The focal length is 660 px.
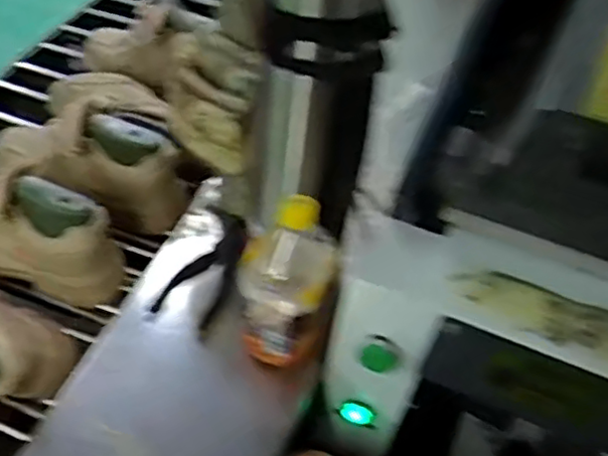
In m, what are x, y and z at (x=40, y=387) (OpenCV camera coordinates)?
(-0.299, 0.180, 0.709)

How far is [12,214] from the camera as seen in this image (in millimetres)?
769

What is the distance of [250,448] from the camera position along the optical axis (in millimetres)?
668

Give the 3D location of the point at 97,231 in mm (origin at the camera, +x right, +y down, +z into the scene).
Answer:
(-249, 4, 776)

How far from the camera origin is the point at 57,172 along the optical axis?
0.878 meters

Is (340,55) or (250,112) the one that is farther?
(250,112)

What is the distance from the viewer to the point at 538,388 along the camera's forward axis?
63.3 centimetres

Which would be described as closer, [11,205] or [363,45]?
[363,45]

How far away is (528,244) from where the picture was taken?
26.78 inches

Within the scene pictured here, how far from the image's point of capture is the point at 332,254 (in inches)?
27.15

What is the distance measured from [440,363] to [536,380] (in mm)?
88

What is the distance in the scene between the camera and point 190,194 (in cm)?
94.4

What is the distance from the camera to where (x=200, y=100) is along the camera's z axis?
736mm

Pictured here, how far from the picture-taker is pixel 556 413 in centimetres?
64.4

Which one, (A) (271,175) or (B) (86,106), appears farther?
(B) (86,106)

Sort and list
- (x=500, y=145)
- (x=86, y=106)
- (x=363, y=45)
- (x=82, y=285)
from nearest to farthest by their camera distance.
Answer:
(x=363, y=45), (x=500, y=145), (x=82, y=285), (x=86, y=106)

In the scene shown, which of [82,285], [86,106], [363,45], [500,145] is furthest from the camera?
[86,106]

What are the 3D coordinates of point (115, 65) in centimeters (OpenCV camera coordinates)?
(-32.6, -27.3, 114.5)

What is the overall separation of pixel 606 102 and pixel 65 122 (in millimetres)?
628

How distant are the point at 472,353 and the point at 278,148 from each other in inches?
11.09

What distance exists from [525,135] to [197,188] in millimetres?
454

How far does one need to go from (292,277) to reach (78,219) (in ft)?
0.883

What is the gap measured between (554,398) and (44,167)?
26.64 inches
